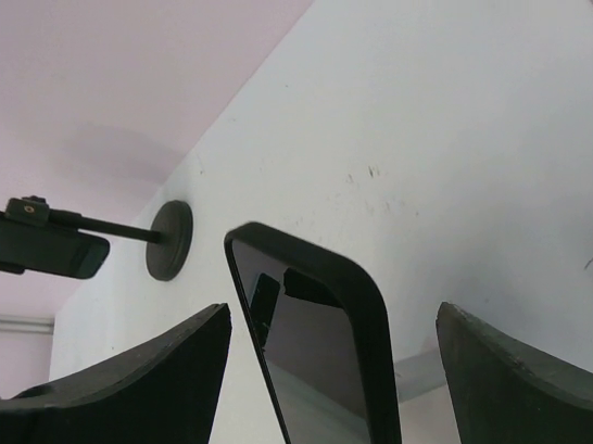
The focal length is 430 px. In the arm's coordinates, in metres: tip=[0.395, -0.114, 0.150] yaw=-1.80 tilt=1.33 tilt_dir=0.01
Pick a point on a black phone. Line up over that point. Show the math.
Black phone: at (16, 246)
Spot straight below the gripper: (332, 311)
Error right in the image ≈ -0.422 m
Error up in the image ≈ 0.131 m
Image right, in the arm's axes = (cos(yaw), sin(yaw)) = (cos(-1.80), sin(-1.80)) = (-0.227, -0.974)
Image up, in the arm's axes = (-sin(yaw), cos(yaw)) = (0.974, -0.227)
Move = error right × image right + error up × image up = -0.422 × (-0.227, -0.974) + 0.131 × (0.974, -0.227) = (0.223, 0.381) m
Goal = tip + move = (0.395, -0.114) + (0.223, 0.381) = (0.618, 0.267) m
Distance to move = √(0.223² + 0.381²) = 0.441 m
Lined up before the move (within 0.02 m)? 0.441 ≥ 0.02, so no
